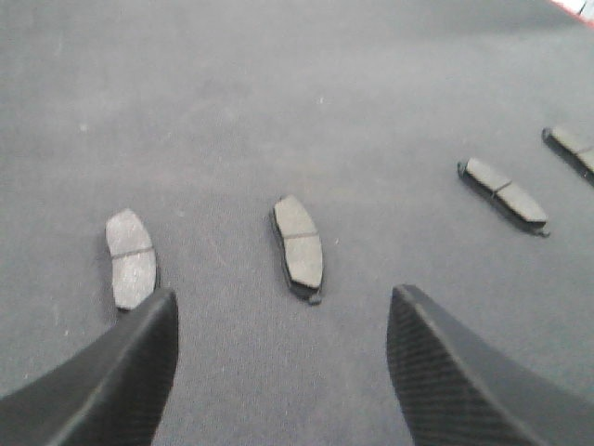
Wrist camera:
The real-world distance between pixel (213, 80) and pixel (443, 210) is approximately 32.1 centimeters.
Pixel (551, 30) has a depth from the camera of 81.9 centimeters.
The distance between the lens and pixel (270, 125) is 52.9 centimeters.
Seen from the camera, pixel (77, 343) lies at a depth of 33.0 centimeters.
